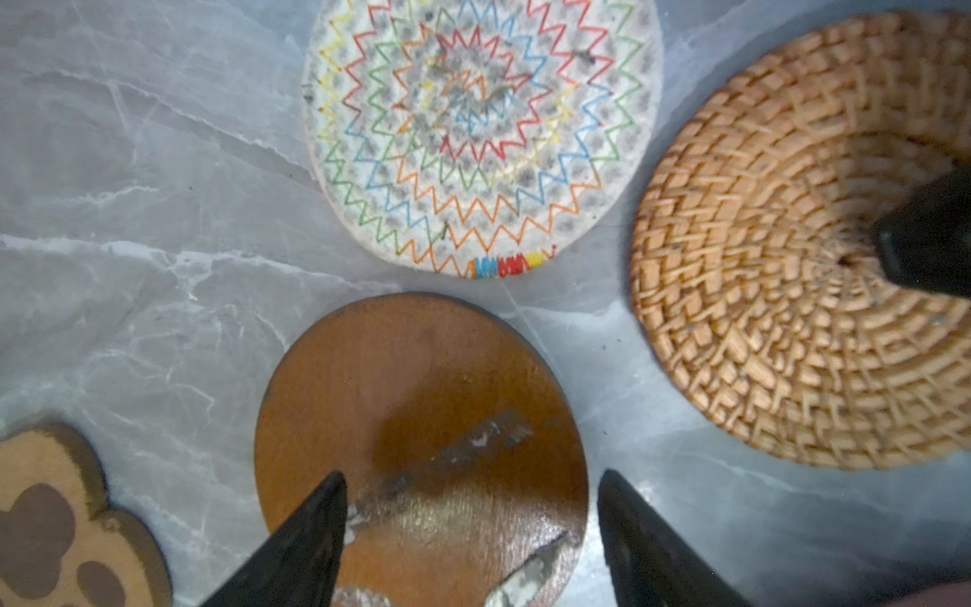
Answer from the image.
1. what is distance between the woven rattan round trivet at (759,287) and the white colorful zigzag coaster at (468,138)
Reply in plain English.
My estimate is 0.09 m.
